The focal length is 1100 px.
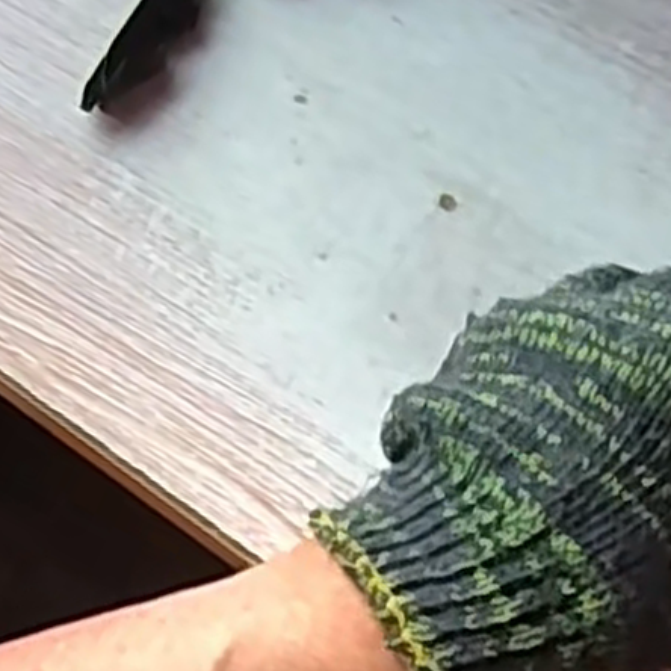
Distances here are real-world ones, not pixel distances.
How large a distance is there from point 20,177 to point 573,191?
0.197m

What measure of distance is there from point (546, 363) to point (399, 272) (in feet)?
0.295

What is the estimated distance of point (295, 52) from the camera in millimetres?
410

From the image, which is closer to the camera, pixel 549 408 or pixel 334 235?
pixel 549 408

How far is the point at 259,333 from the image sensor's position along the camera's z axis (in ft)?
1.203

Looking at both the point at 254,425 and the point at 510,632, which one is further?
the point at 254,425

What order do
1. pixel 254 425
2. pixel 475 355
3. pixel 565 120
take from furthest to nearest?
pixel 565 120
pixel 254 425
pixel 475 355

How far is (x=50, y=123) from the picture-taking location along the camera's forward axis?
0.386 m

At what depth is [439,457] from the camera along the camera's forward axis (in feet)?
0.999

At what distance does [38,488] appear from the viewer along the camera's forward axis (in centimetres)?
117.6

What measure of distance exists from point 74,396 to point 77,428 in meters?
0.010

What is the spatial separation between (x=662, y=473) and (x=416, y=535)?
61 mm

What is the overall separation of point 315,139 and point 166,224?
0.064 metres

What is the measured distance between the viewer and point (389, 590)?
0.286m

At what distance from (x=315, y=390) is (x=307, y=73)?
0.124 m

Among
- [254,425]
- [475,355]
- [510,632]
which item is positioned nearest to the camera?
[510,632]

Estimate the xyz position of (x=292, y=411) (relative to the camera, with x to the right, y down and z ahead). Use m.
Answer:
(-0.014, 0.024, 0.359)

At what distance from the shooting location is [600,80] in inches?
16.48

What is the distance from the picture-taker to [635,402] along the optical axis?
283mm

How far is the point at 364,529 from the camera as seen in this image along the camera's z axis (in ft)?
0.993

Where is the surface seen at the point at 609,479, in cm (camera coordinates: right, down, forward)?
(6.4, 3.3, 28.2)

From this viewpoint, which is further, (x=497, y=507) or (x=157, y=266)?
(x=157, y=266)

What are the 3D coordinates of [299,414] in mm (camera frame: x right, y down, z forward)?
(-12, 24, 358)
